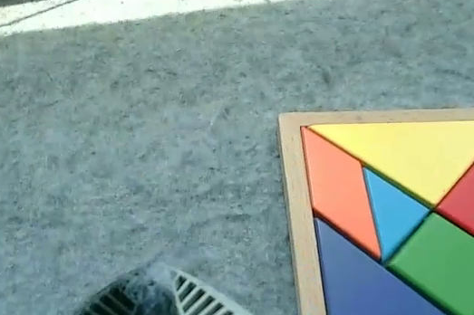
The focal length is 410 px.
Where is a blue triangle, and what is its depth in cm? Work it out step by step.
Location: (398, 214)
Endpoints: (373, 214), (421, 204)
Span in pixels = sqrt((421 - 373)**2 + (214 - 204)**2) = 49 px
Real span ~ 2.1 cm
Depth = focal length * real span / span in pixels = 410 * 2.1 / 49 = 17.6 cm
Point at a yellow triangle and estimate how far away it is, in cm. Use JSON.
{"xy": [424, 156], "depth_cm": 19.1}
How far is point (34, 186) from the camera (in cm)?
21.5
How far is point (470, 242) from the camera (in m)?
0.168
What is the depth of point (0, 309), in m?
0.183
